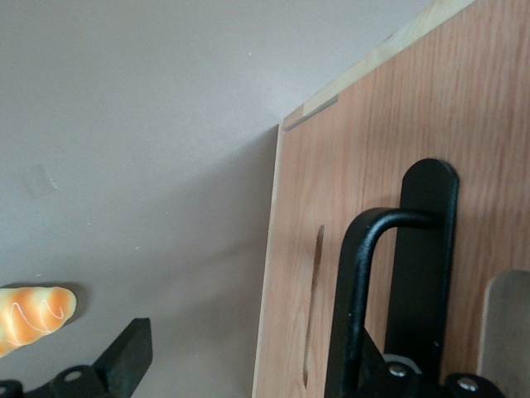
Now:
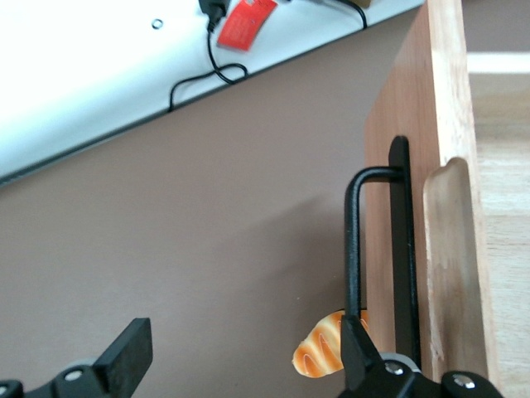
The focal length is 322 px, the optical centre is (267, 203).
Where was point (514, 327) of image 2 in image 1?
out of view
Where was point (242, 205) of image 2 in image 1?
out of view
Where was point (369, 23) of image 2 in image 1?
out of view
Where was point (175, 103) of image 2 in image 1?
out of view
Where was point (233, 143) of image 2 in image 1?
out of view
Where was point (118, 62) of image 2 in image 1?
out of view
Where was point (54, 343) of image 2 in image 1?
out of view
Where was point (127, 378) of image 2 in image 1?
on the gripper
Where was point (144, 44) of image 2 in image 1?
out of view
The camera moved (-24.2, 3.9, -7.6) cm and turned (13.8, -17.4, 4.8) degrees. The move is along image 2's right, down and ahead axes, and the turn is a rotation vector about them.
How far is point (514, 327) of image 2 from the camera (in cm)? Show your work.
Same point in image 1: out of view, so can't triangulate
Estimated depth ~ 22.0 cm
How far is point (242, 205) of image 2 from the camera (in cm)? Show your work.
Same point in image 1: out of view, so can't triangulate
Estimated depth ~ 45.8 cm
